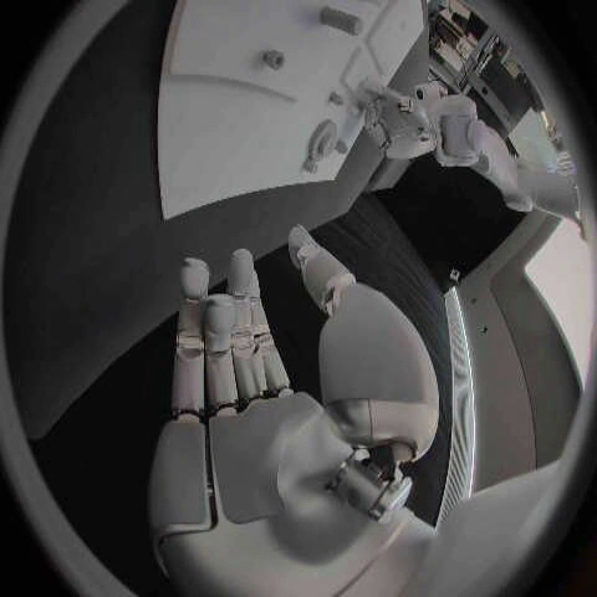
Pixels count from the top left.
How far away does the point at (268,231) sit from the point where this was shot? 30.2 centimetres
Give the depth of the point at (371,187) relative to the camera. 64.3 centimetres
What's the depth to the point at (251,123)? 12.3 centimetres
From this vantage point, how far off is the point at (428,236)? 106.5 centimetres
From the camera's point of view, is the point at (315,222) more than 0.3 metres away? yes
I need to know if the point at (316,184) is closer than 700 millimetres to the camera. yes
